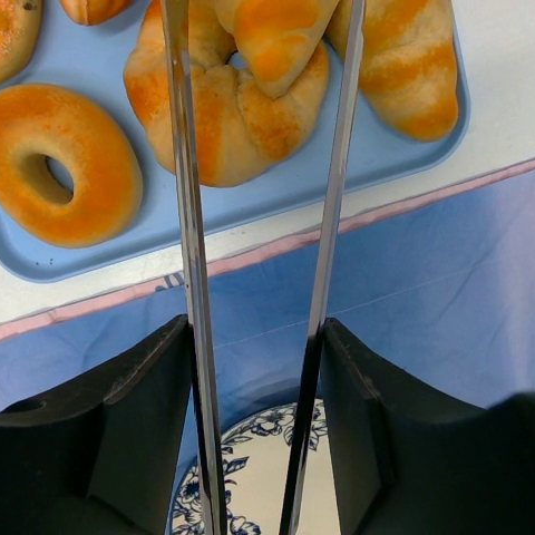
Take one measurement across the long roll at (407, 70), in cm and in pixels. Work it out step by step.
Real size: about 5.1 cm
Edge pixels: (360, 70), (457, 70)
Size in the image = 457 - 360 = 97 px
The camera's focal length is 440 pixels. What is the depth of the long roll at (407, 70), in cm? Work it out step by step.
Depth = focal length * real size / size in the image = 440 * 5.1 / 97 = 23.1 cm
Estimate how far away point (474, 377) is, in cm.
29.6
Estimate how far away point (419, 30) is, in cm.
22.0
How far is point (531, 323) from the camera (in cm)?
28.8
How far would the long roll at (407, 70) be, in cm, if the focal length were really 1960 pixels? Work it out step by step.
Depth = focal length * real size / size in the image = 1960 * 5.1 / 97 = 103.1 cm
